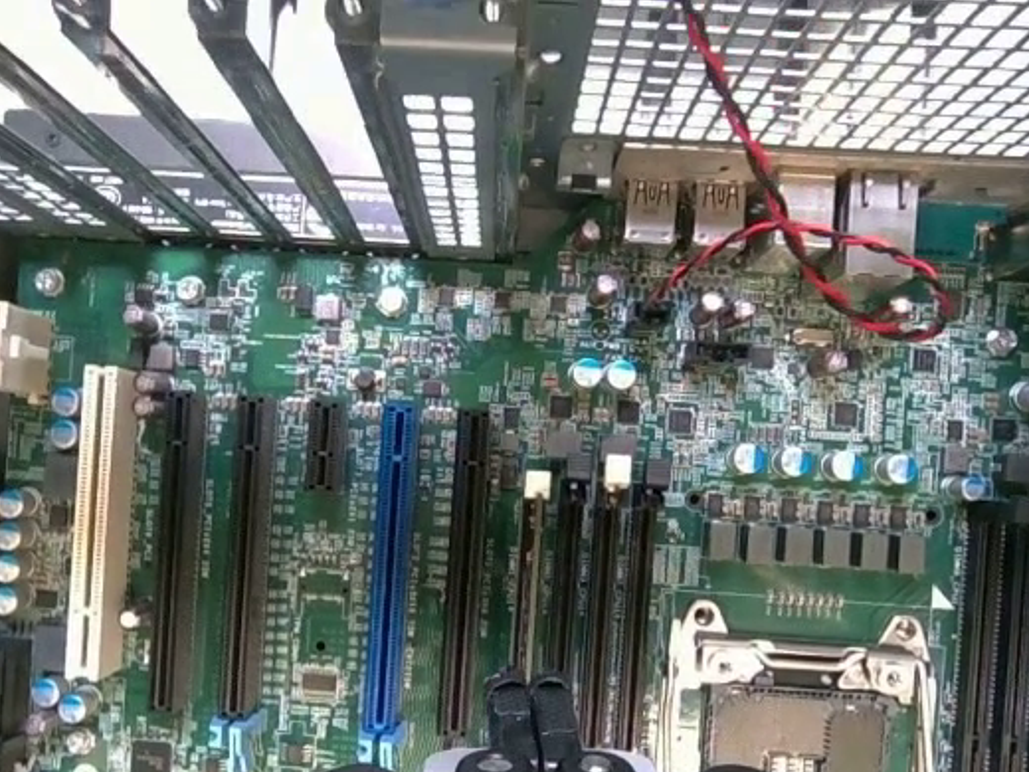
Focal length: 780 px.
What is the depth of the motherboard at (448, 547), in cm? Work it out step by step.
Actual span: about 27.2 cm
Edges: (1, 568), (967, 523)
Span in pixels = sqrt((967 - 1)^2 + (568 - 523)^2) = 967 px
Depth = focal length * actual span / span in pixels = 780 * 27.2 / 967 = 21.9 cm
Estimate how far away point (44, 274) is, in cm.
22.3
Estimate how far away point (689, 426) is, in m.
0.219
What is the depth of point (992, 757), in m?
0.216
